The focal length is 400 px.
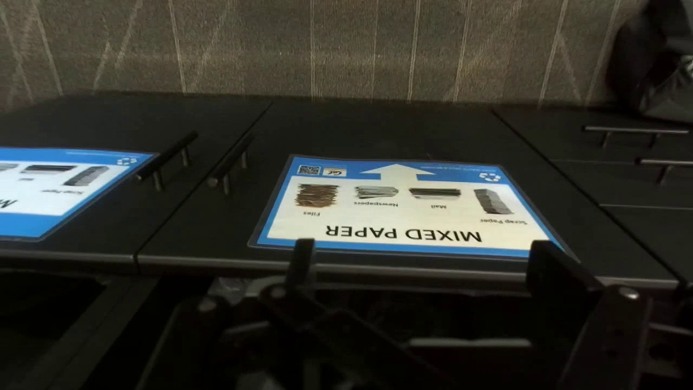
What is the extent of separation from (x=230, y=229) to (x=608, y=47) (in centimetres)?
92.1

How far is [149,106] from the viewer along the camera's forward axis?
2.515ft

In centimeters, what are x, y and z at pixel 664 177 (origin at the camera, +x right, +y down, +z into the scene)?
(40.3, -2.6, 50.6)

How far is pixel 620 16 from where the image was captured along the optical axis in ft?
2.781

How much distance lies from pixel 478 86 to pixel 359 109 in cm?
30.8

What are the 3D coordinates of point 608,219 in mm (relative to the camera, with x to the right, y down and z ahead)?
(276, 24, 420)

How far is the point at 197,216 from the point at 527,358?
1.187 ft

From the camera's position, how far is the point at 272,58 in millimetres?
905

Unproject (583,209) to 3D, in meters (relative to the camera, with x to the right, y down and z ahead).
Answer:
(0.259, 0.014, 0.436)

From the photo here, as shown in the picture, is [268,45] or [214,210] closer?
[214,210]

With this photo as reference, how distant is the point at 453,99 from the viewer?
932 mm

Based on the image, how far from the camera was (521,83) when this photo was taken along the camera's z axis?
2.992ft

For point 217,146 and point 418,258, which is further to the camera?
point 217,146

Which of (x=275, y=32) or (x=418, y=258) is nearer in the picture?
(x=418, y=258)

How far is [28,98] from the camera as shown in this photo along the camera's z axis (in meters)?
0.964

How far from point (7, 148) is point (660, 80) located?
107.1cm

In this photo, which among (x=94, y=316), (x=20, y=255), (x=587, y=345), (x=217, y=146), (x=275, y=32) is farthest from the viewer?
(x=275, y=32)

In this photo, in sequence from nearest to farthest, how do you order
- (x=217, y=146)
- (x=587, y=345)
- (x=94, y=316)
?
(x=587, y=345) → (x=94, y=316) → (x=217, y=146)

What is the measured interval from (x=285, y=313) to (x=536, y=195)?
433 millimetres

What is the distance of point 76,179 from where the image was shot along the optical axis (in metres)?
0.460

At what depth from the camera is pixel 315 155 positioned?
0.564 m

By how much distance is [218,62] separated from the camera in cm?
91.3

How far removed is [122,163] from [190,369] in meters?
0.503
